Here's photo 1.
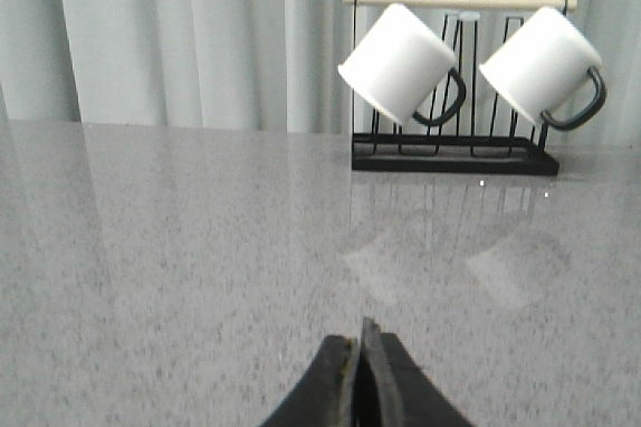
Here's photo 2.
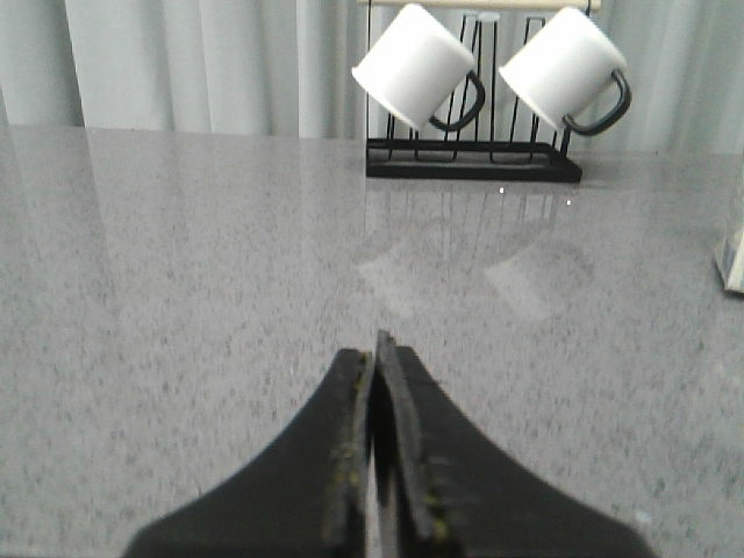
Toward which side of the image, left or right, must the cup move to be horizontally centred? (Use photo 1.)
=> left
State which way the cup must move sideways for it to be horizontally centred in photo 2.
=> left
